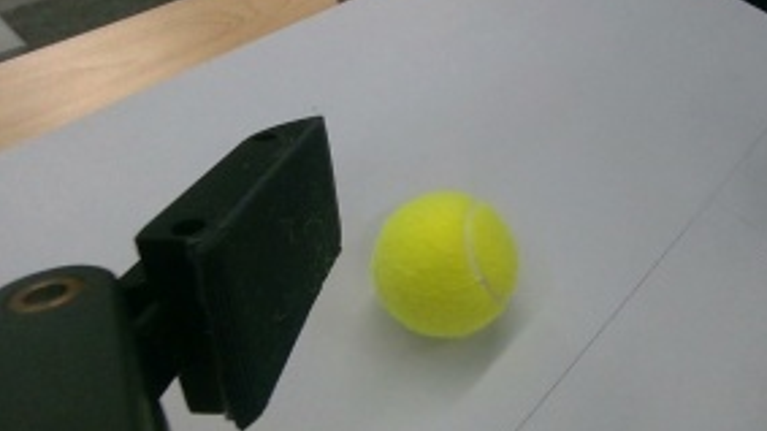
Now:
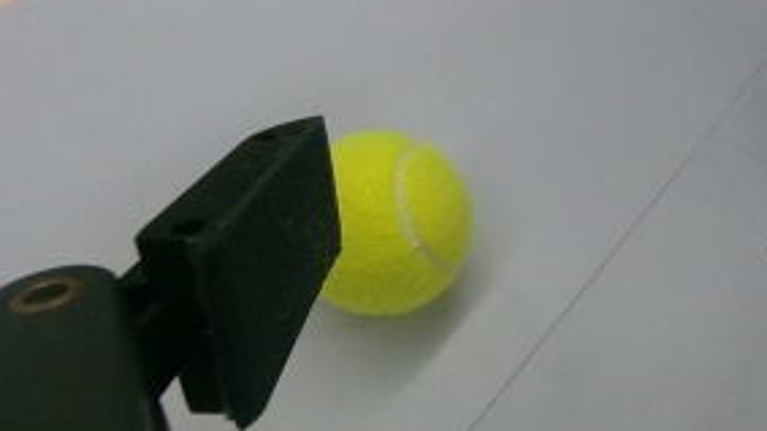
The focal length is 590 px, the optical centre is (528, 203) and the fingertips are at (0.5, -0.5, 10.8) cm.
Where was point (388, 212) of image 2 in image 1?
[458, 252]
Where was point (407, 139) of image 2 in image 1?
[471, 199]
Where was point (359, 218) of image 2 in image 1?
[436, 255]
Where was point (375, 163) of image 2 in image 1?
[447, 216]
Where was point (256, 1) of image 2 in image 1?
[333, 88]
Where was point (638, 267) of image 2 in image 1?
[652, 306]
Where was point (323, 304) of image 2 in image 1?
[394, 325]
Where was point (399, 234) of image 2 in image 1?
[466, 269]
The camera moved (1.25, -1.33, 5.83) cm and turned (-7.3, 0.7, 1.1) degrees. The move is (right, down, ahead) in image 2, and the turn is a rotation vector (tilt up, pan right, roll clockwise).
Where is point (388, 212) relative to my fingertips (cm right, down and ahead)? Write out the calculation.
Same point in image 1: (458, 252)
Lens distortion: small
With the camera's turn undone = (458, 252) rotated by (7.3, -0.7, -1.1) degrees = (451, 178)
Shift in x = 451 - 388 = 63 px
Pixels from centre = 451 - 528 = -77 px
Depth = (focal length × move right - pixels from centre × move ahead) / shift = (590 × 1.25 - (-77) × 5.83) / 63 = (737.5 - (-448.91)) / 63 = 1186.41 / 63 = 18.8 cm
Right of the camera = (x - centre x) × depth / focal length = (388 - 528) × 18.8 / 590 = -4.5 cm
Down from the camera = (y - centre y) × depth / focal length = (212 - 203) × 18.8 / 590 = 0.3 cm
Offset = (right, down, depth) - fingertips = (-4.5, 0.3, 18.8) - (0.5, -0.5, 10.8) = (-5.0, 0.8, 8.0) cm
Would the fingertips close on that exact spot? no
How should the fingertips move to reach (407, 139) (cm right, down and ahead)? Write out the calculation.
Same point in image 1: (471, 199)
Lens distortion: small
With the camera's turn undone = (471, 199) rotated by (7.3, -0.7, -1.1) degrees = (462, 124)
Shift in x = 462 - 407 = 55 px
Pixels from centre = 462 - 528 = -66 px
Depth = (focal length × move right - pixels from centre × move ahead) / shift = (590 × 1.25 - (-66) × 5.83) / 55 = (737.5 - (-384.78)) / 55 = 1122.28 / 55 = 20.4 cm
Right of the camera = (x - centre x) × depth / focal length = (407 - 528) × 20.4 / 590 = -4.2 cm
Down from the camera = (y - centre y) × depth / focal length = (139 - 203) × 20.4 / 590 = -2.2 cm
Offset = (right, down, depth) - fingertips = (-4.2, -2.2, 20.4) - (0.5, -0.5, 10.8) = (-4.7, -1.7, 9.6) cm
Would the fingertips close on that exact spot? no
